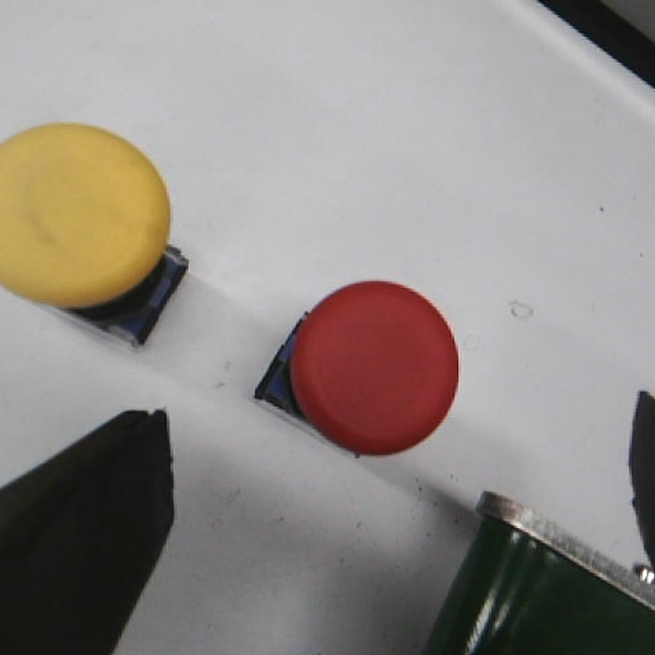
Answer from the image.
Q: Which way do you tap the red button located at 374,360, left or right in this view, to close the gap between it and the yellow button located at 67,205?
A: left
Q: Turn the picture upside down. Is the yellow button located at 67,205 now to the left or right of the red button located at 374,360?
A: right
